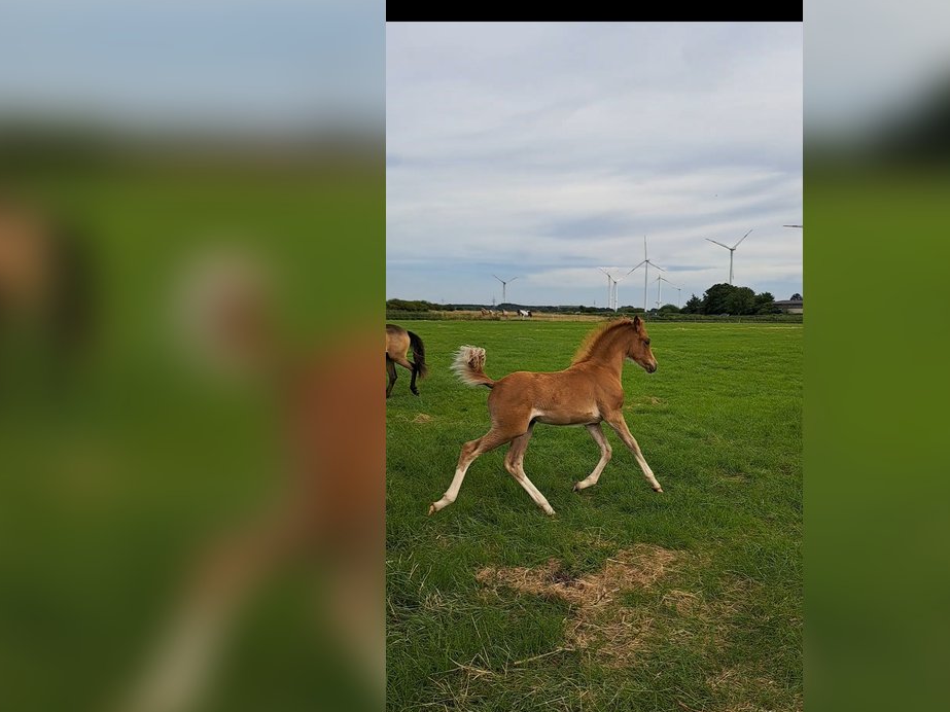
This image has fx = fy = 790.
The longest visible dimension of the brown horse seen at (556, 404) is 5.4 ft.
